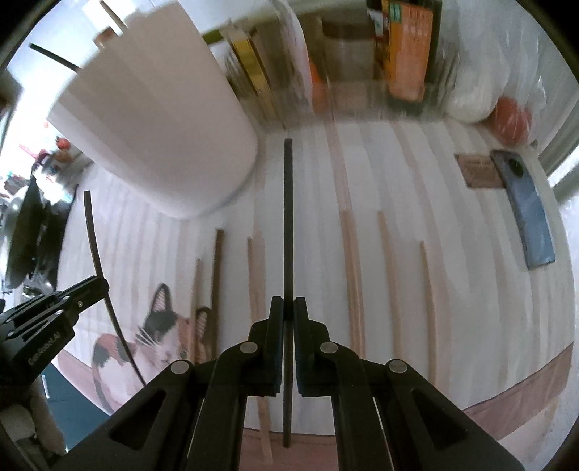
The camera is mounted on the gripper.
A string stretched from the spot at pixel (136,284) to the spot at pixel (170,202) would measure 12.2 cm.
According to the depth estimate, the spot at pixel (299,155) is 23.5 cm from the camera.
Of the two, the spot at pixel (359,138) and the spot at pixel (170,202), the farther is the spot at pixel (359,138).
